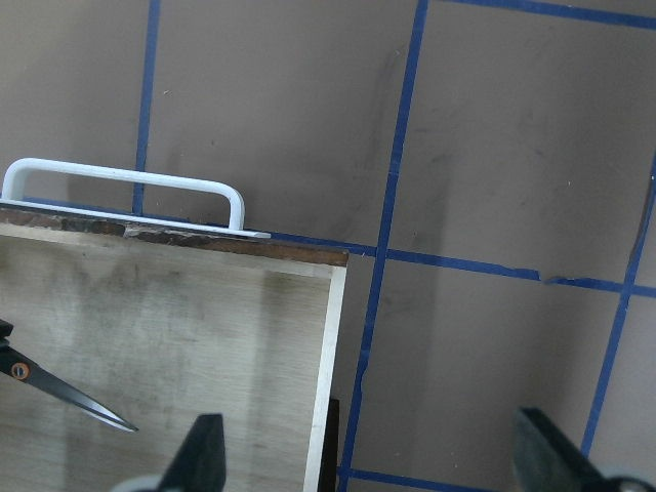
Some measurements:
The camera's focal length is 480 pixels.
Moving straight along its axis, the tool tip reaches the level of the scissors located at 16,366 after 12.0 centimetres.
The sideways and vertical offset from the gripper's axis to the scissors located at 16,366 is 20.1 centimetres left and 2.6 centimetres down.
